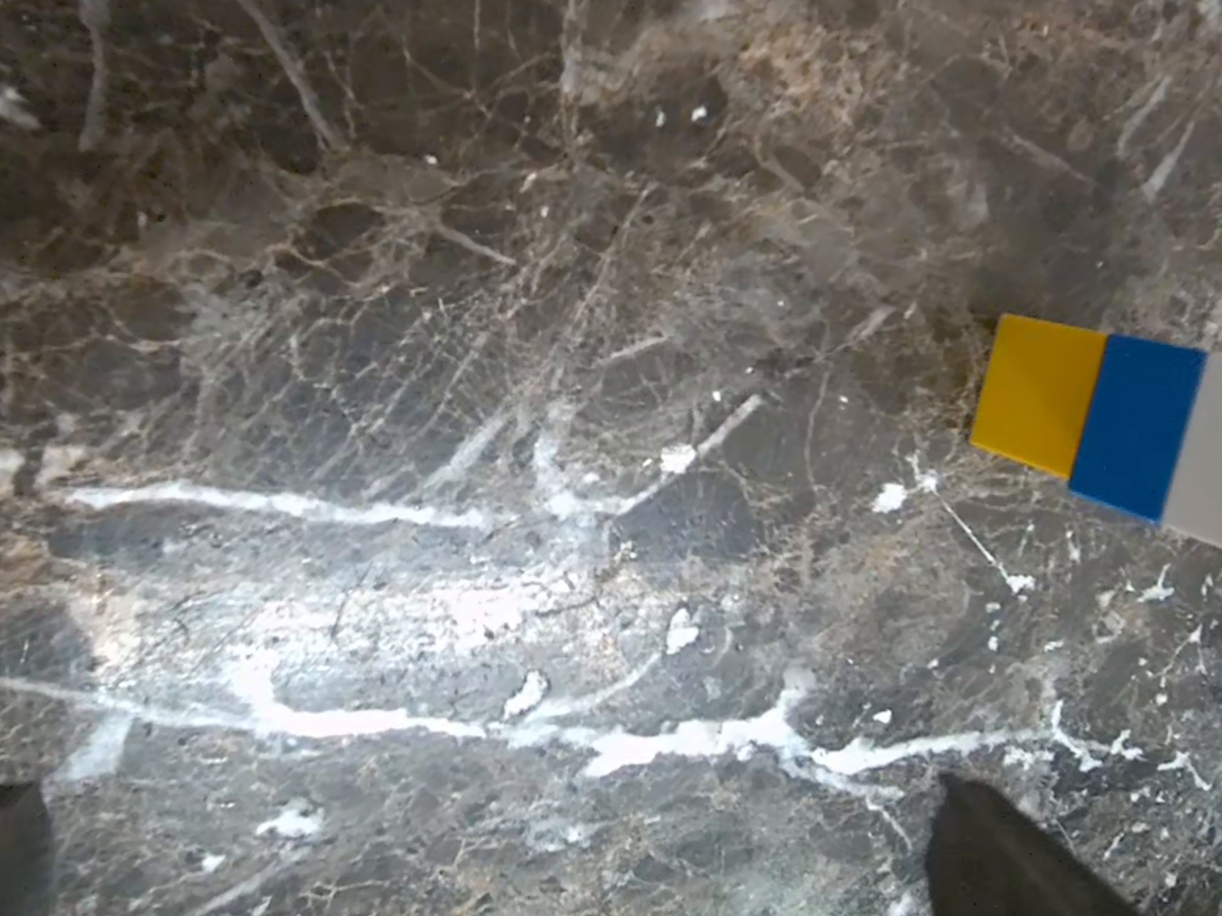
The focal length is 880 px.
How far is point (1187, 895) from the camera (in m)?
0.30
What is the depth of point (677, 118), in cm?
18.1
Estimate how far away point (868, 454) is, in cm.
21.4
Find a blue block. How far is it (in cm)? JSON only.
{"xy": [1150, 373], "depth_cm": 17.2}
